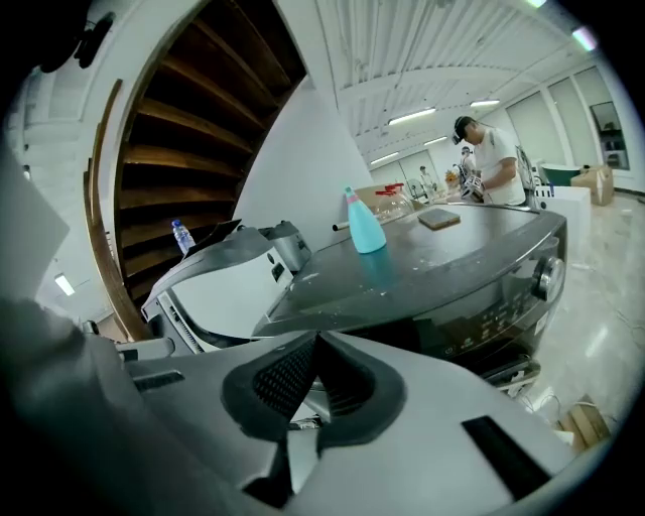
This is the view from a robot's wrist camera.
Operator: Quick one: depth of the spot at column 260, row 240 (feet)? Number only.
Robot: 2.1
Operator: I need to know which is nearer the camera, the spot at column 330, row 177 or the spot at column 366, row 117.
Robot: spot at column 330, row 177
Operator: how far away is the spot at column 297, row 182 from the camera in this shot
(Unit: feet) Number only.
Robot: 4.8
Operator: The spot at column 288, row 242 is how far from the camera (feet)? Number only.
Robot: 3.8
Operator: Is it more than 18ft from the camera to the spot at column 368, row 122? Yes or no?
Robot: No
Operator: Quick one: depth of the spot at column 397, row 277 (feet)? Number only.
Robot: 0.7
